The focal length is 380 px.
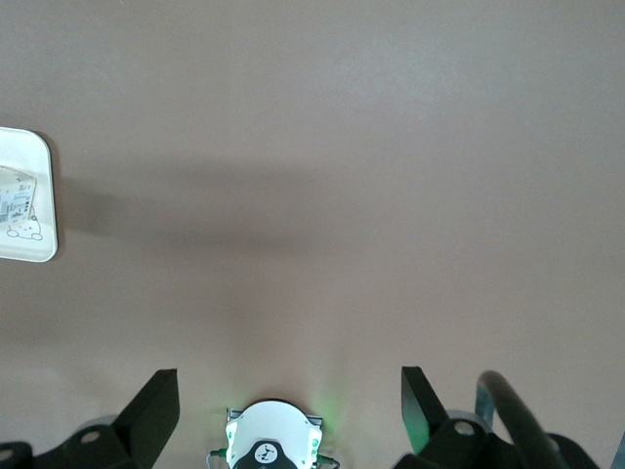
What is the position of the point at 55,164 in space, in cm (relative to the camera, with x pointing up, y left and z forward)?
(11.5, 41.7, 60.1)

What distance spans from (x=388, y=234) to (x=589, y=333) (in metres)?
0.403

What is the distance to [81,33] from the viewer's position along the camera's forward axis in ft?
1.774

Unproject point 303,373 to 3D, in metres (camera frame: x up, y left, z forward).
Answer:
(-0.257, 0.022, 0.705)

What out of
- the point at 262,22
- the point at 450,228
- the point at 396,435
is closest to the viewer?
the point at 262,22

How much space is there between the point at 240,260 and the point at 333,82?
31.8cm

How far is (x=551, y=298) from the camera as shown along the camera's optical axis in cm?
63.8

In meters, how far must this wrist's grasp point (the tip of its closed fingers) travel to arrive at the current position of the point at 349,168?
0.456

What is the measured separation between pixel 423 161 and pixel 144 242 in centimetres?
47.5

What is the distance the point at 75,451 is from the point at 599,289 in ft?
2.489

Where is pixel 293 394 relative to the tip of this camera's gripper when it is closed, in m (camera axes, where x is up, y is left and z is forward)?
(-0.243, 0.030, 0.557)

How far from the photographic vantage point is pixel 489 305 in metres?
0.646

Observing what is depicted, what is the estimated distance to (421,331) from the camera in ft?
2.190

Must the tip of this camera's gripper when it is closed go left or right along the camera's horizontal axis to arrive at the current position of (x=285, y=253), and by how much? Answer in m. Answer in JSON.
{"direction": "left", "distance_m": 0.038}

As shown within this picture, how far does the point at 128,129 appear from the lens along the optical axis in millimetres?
580

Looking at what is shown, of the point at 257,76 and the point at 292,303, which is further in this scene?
the point at 292,303

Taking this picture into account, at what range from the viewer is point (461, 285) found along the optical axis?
0.637 m

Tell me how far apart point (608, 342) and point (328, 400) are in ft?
1.677

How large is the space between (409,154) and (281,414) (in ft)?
1.700

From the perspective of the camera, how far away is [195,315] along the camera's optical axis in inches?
26.59

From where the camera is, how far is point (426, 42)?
52.7cm

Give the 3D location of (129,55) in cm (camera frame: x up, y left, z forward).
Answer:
(26.4, 27.1, 54.7)

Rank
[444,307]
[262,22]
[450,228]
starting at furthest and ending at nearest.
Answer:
[444,307] → [450,228] → [262,22]

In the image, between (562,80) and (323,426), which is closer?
(562,80)

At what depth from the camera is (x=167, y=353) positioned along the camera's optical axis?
2.307ft

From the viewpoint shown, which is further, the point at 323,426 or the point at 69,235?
the point at 323,426

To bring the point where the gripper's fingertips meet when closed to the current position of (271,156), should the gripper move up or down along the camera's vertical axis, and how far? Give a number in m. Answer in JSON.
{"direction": "up", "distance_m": 0.182}
